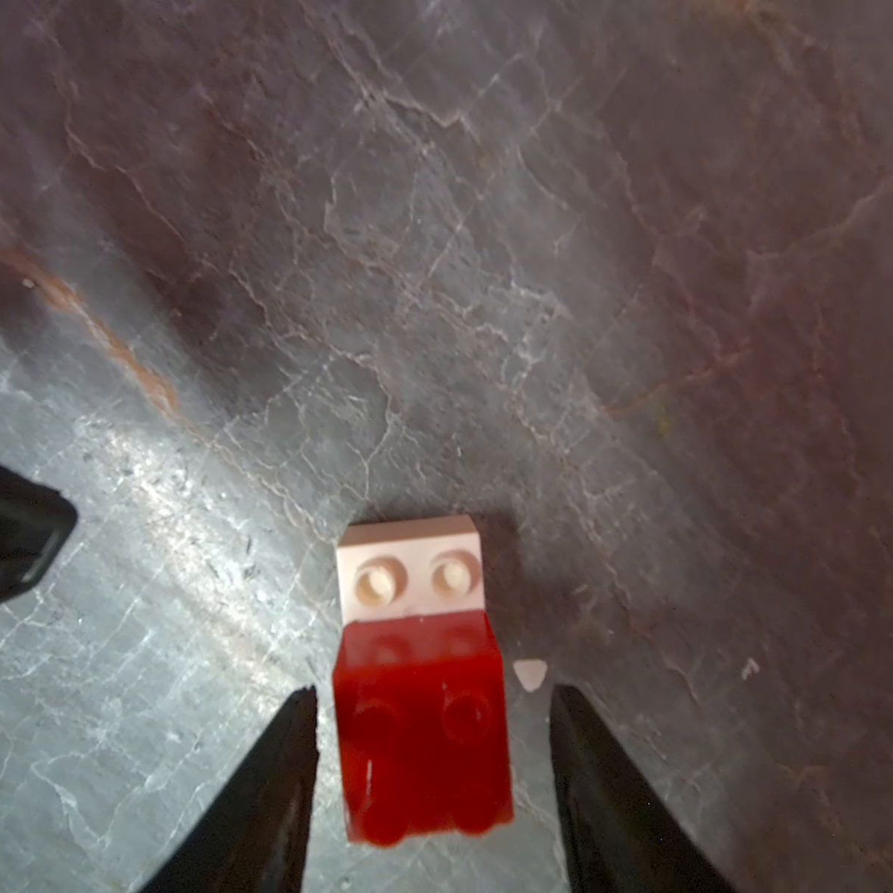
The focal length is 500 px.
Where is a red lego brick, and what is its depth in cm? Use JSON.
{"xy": [418, 677], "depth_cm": 9.2}
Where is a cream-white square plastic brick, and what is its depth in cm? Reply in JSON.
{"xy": [408, 565], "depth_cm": 10.9}
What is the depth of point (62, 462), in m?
0.124
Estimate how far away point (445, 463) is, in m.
0.128
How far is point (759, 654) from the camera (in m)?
0.135
